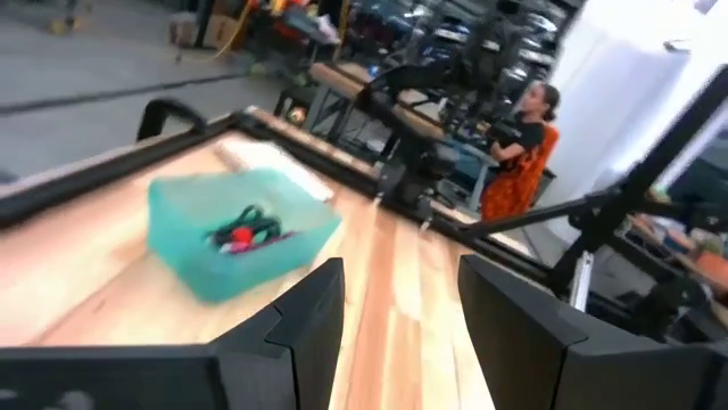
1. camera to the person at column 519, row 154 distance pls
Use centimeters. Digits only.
227
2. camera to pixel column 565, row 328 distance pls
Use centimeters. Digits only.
6
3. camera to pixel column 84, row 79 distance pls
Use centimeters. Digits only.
239
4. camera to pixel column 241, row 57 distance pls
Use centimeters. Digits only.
443
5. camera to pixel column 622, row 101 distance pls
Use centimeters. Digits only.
397
